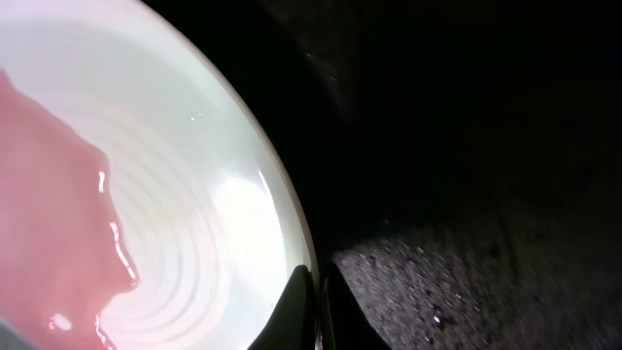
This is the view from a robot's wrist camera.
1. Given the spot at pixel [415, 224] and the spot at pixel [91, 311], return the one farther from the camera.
the spot at pixel [91, 311]
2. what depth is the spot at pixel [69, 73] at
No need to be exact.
4 inches
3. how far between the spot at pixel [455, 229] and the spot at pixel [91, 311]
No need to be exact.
6 inches
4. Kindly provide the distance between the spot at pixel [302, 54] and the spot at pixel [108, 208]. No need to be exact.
4 inches
